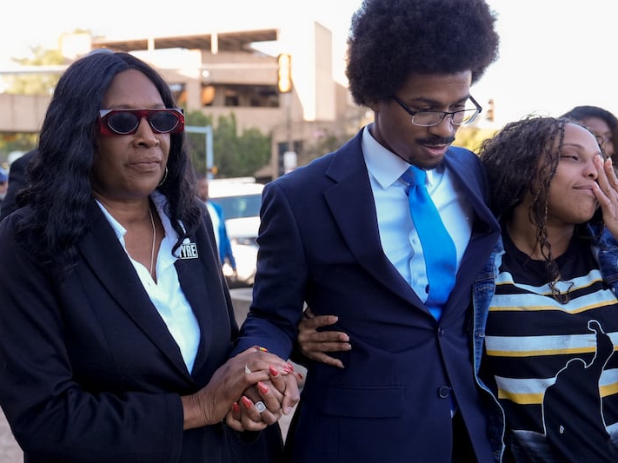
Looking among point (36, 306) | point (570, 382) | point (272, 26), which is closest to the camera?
point (36, 306)

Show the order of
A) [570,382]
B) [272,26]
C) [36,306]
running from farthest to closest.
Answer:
1. [272,26]
2. [570,382]
3. [36,306]

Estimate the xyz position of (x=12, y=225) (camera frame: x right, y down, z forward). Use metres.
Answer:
(-0.84, -0.02, 2.18)

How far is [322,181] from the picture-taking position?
279 centimetres

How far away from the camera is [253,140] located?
52.7 metres

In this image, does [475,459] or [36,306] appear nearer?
[36,306]

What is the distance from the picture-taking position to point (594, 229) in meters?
2.88

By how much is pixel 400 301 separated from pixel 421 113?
0.65 meters

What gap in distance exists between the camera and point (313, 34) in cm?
5147

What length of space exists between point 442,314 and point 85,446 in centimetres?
125

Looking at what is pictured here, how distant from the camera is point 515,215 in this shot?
294cm

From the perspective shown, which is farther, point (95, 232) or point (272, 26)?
point (272, 26)

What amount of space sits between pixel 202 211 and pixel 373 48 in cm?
88

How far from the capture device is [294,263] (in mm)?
2691

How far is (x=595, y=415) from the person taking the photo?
263cm

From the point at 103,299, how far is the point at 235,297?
19.4 feet

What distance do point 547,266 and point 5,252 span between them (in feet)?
5.96

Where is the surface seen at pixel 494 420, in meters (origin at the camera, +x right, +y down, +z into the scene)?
(0.66, 0.67, 2.73)

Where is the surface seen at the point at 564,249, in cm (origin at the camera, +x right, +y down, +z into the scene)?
(96, 7, 287)

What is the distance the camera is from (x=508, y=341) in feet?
8.75

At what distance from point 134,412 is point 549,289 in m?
1.48

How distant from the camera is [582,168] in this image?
278cm

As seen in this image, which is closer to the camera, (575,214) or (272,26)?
(575,214)
